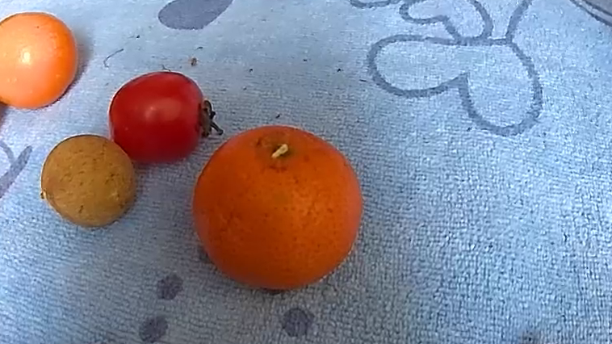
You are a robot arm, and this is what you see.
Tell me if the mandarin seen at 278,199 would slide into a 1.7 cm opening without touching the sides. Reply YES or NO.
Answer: NO
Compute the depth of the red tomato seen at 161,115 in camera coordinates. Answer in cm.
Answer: 13.1 cm
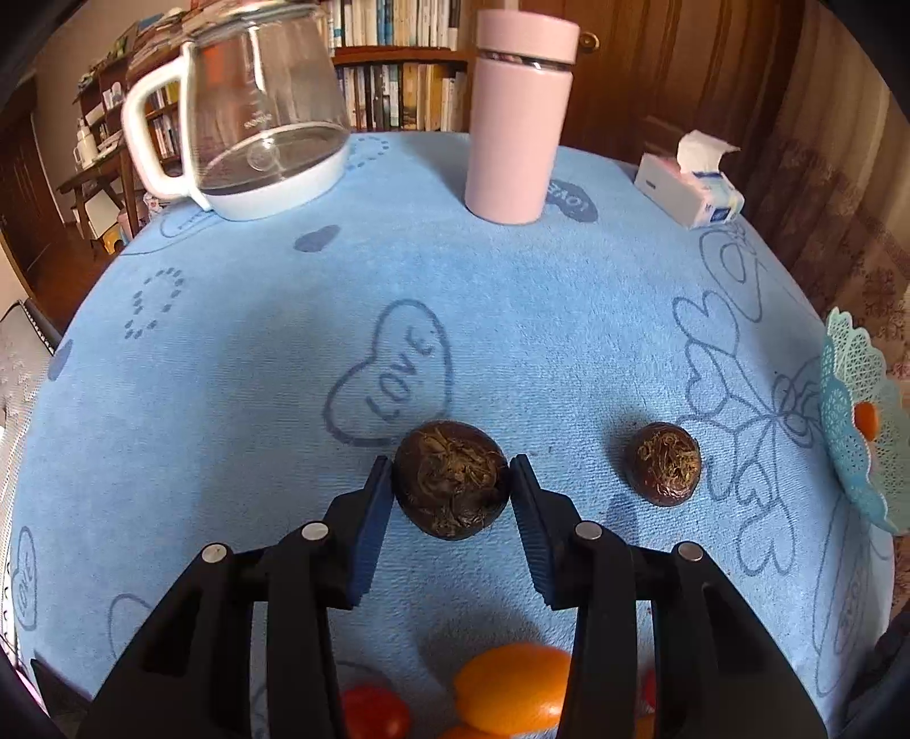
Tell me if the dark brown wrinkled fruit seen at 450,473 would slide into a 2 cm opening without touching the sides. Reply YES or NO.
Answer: NO
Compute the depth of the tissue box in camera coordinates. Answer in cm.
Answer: 25.6 cm
